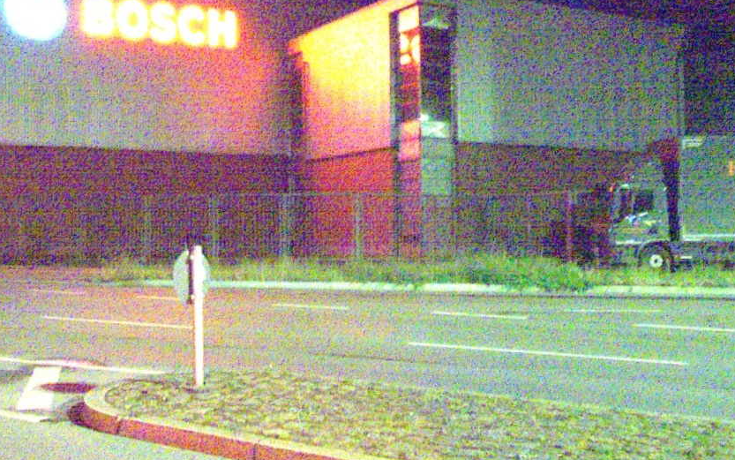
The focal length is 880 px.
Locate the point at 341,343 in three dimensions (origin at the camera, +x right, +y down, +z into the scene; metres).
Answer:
(-0.34, 1.31, 10.51)

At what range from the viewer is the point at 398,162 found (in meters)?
32.8

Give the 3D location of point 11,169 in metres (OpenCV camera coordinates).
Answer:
(-13.90, -2.32, 32.94)

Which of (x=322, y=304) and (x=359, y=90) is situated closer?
(x=322, y=304)

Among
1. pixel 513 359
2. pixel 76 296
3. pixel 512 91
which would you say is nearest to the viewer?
pixel 513 359

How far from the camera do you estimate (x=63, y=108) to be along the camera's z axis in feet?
112

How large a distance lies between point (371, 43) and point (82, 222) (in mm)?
12716

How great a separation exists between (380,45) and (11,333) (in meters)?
23.9

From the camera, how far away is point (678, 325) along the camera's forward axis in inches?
507

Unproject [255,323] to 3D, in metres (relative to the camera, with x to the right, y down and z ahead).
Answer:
(-1.63, 1.31, 12.64)

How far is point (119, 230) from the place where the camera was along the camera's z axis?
116ft

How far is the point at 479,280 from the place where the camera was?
19208 mm

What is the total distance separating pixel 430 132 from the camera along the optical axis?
32.0m

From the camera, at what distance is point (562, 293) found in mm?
19032

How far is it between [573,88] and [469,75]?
5099 mm

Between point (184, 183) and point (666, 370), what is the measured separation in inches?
1190

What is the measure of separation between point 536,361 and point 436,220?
21.2 m

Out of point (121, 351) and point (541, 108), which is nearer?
point (121, 351)

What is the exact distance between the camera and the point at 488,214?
105 feet

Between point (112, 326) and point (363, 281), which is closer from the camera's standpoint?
point (112, 326)

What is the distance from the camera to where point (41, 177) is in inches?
1322

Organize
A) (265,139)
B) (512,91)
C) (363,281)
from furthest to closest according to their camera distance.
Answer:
(265,139) → (512,91) → (363,281)

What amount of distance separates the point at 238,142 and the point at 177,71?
405 centimetres
